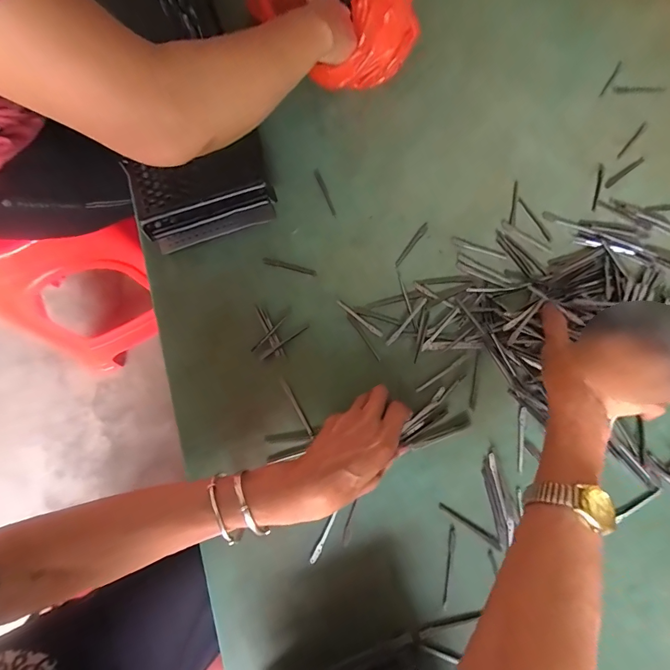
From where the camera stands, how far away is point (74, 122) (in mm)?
319

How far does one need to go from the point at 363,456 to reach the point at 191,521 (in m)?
0.150

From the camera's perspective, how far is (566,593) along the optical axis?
0.233 metres

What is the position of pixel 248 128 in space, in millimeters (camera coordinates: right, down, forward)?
(-86, -204, 383)

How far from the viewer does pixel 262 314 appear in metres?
0.448

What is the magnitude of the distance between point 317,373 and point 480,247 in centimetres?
24.8

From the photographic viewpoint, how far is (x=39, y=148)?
1.715ft

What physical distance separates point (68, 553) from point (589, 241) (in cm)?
60.5

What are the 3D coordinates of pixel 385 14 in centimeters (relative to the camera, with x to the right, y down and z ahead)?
(6.0, -37.8, 45.7)

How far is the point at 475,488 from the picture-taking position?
38.9 cm

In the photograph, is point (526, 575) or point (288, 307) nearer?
point (526, 575)

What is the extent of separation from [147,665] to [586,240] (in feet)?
2.337

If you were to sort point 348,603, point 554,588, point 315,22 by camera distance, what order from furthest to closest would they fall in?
point 315,22 > point 348,603 > point 554,588

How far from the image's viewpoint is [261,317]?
1.466 ft

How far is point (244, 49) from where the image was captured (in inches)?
13.74

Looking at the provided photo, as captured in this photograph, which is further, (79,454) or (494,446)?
(79,454)

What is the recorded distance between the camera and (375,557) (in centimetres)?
38.4

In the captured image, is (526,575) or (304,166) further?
(304,166)

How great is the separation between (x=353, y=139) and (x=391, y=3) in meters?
0.147

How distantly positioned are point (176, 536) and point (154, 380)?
782 mm

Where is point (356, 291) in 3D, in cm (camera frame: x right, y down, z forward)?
(2.5, -5.1, 45.5)

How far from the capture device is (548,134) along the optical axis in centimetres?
49.9

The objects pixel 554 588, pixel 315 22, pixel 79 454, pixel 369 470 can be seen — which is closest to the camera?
pixel 554 588
